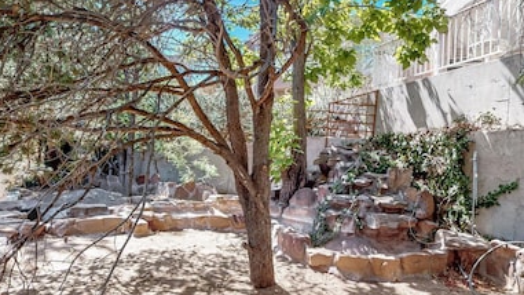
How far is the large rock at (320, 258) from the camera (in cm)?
451.2
